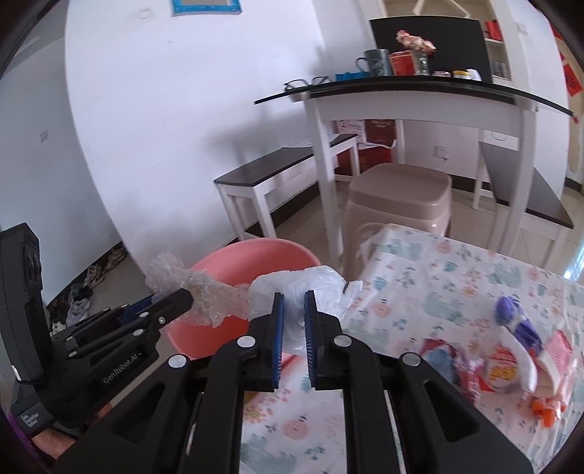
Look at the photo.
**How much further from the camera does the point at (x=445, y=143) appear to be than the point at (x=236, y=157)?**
0.17 meters

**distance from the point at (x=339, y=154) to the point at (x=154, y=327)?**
1.92 meters

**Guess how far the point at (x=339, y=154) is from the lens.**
1.79 meters

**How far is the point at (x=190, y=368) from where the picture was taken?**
0.06 meters

